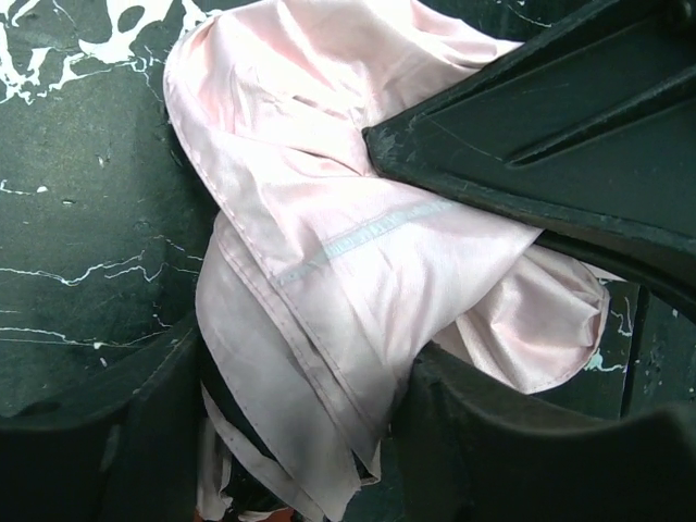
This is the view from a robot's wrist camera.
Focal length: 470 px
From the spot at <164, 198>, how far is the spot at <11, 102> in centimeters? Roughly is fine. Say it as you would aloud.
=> Five centimetres.
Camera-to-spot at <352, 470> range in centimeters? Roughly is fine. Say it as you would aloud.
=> Eleven centimetres.
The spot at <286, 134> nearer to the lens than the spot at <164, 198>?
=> Yes.
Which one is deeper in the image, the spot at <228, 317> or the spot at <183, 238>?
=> The spot at <183, 238>.
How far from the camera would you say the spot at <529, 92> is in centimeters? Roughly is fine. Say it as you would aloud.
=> Twelve centimetres.
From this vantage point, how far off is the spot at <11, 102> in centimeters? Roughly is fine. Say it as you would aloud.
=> Twelve centimetres.
